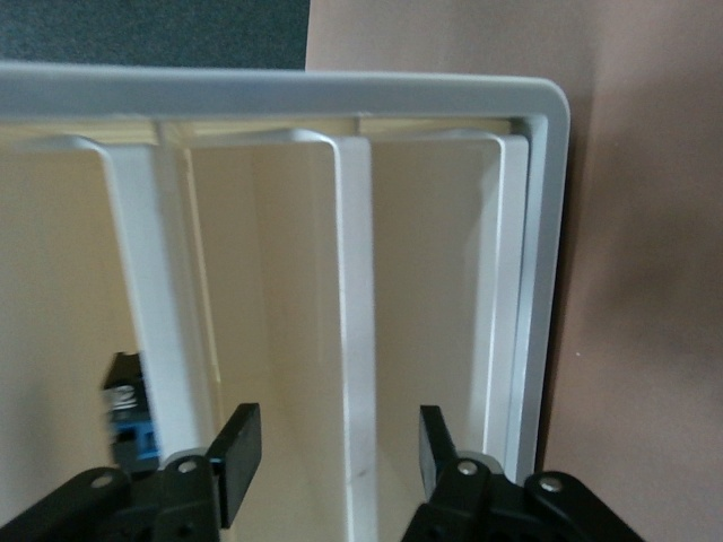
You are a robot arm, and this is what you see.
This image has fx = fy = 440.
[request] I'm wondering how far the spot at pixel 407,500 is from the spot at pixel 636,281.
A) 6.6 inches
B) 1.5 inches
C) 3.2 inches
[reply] A
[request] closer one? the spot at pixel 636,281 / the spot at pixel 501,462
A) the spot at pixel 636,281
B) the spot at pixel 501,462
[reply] A
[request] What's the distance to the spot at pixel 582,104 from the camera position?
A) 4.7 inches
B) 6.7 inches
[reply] B
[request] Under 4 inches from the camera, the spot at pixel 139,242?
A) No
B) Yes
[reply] A
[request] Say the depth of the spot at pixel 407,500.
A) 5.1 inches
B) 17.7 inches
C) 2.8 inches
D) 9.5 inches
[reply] D
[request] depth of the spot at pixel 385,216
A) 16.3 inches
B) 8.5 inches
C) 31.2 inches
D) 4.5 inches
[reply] B
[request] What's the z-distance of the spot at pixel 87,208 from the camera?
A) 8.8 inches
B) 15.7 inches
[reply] A
